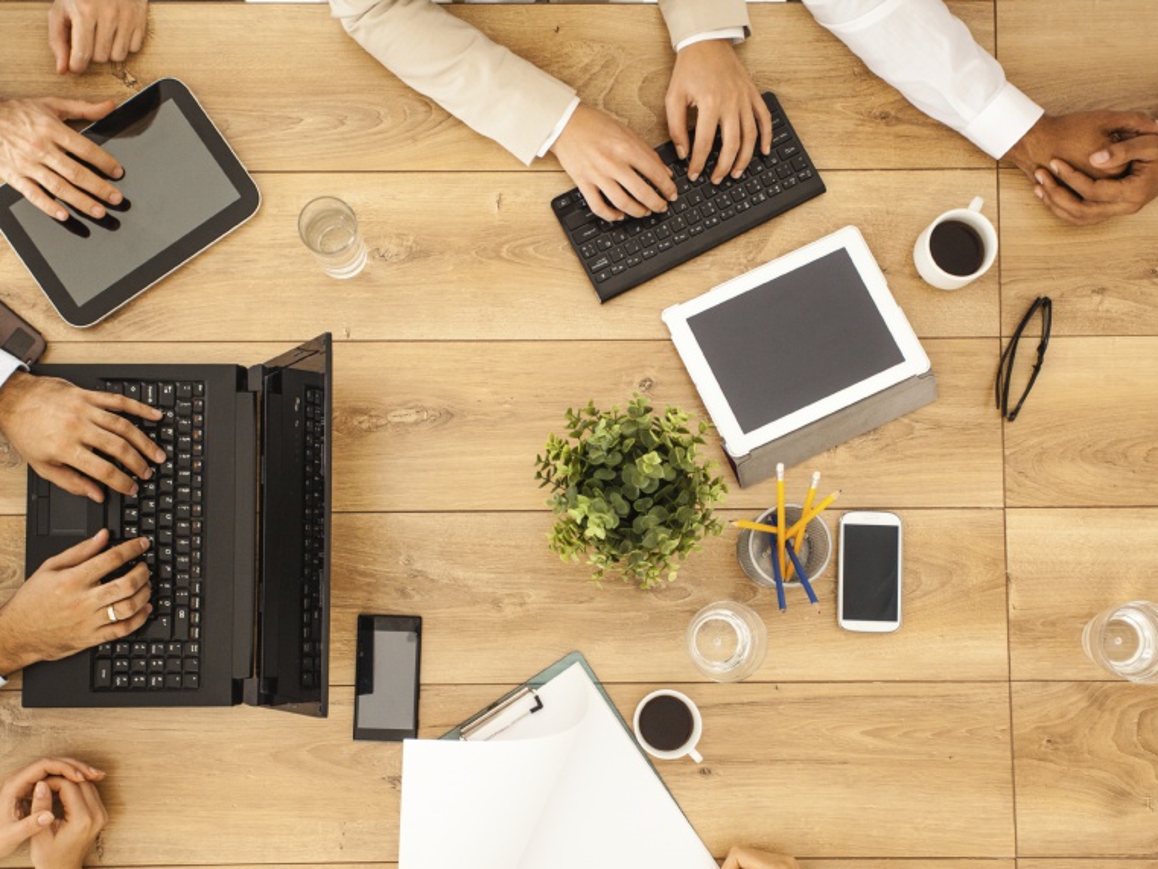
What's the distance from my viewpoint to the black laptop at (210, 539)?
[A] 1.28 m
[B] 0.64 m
[A]
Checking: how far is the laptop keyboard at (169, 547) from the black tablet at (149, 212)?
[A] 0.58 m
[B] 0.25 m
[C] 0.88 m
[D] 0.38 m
[D]
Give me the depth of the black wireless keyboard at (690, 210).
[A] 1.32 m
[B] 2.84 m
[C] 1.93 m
[A]
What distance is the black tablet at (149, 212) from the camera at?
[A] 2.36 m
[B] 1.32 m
[B]
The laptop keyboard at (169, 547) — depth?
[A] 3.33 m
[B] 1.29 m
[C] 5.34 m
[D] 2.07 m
[B]
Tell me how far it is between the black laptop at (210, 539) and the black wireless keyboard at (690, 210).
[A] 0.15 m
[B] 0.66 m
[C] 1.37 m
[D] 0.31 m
[B]
